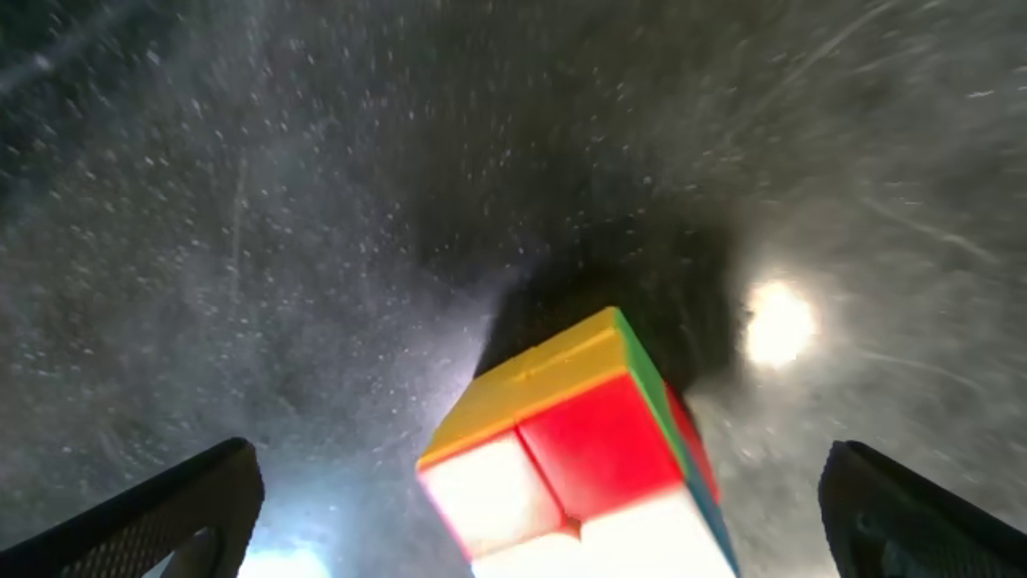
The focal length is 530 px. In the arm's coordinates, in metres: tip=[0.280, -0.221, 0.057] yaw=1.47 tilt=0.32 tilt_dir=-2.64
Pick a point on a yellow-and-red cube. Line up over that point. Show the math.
Yellow-and-red cube: pixel (565, 471)
Spot straight below the gripper: (521, 432)
Offset right in the picture ≈ 0.010 m
Offset up in the picture ≈ -0.007 m
Picture right, in the arm's axes = (cos(yaw), sin(yaw)) = (cos(1.47), sin(1.47)) = (0.101, 0.995)
Picture up, in the arm's axes = (-sin(yaw), cos(yaw)) = (-0.995, 0.101)
Move = offset right × picture right + offset up × picture up = 0.010 × (0.101, 0.995) + (-0.007) × (-0.995, 0.101) = (0.008, 0.009) m
Target = tip + move = (0.280, -0.221) + (0.008, 0.009) = (0.288, -0.212) m
Distance to move = √(0.008² + 0.009²) = 0.012 m
Lined up before the move (within 0.02 m)? 0.012 < 0.02, so yes
